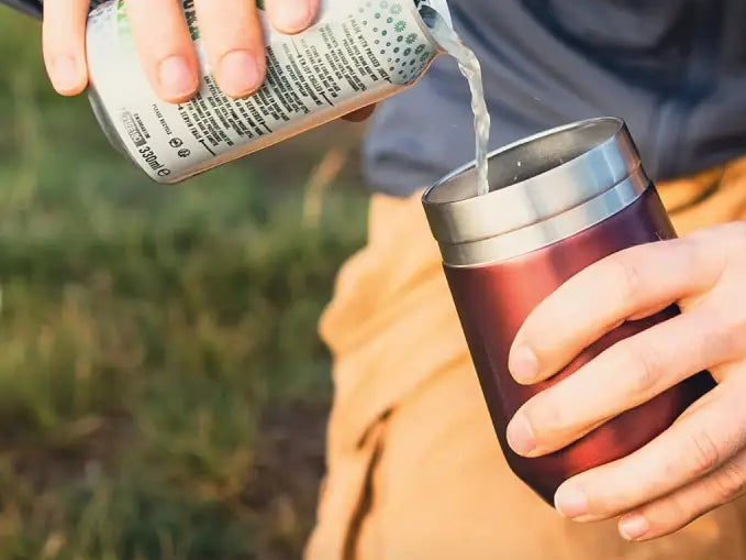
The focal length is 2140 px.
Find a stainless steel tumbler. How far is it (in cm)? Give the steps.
Pixel: (535, 257)
Opposite edges: (535, 135), (552, 498)
Apparent size = √((552 − 535)² + (498 − 135)²) = 363 px
True size ≈ 11.5 cm
Distance = focal length × true size ÷ apparent size = 2140 × 11.5 ÷ 363 = 67.8 cm
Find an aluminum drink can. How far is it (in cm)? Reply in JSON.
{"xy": [298, 64], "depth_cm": 67.8}
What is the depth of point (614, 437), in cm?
68.9
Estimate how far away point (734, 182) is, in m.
0.888
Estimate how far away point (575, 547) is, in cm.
83.2
